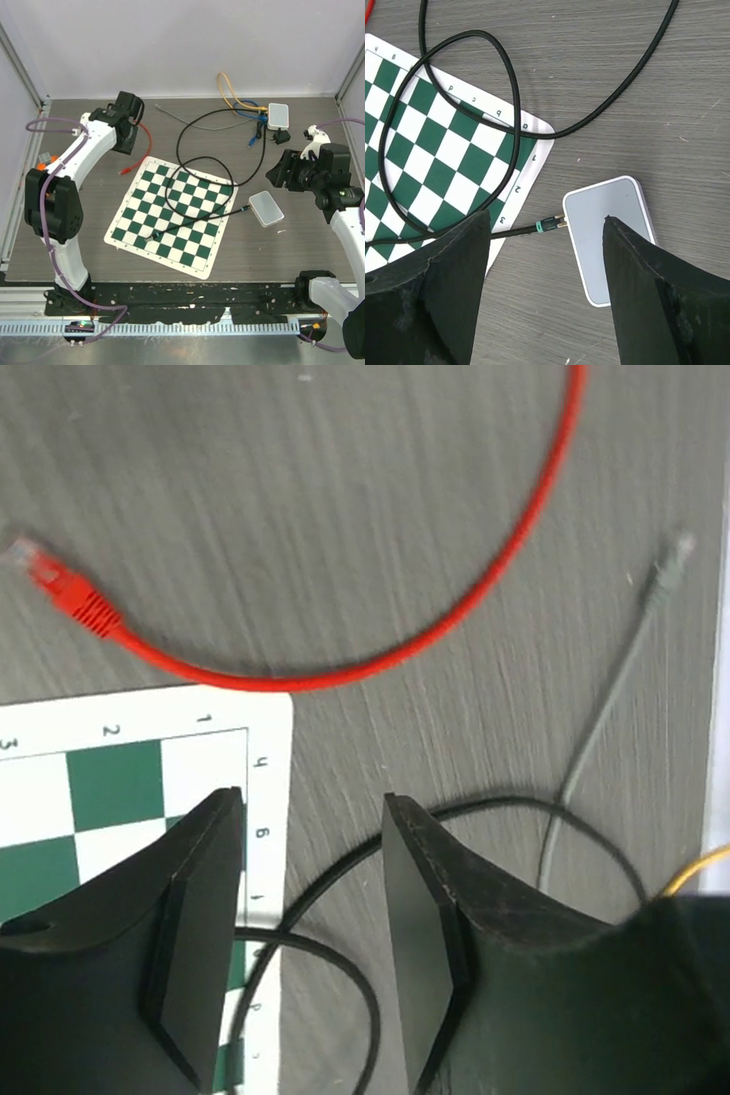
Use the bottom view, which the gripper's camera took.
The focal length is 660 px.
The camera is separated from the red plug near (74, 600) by 225 mm.
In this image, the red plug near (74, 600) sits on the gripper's left.
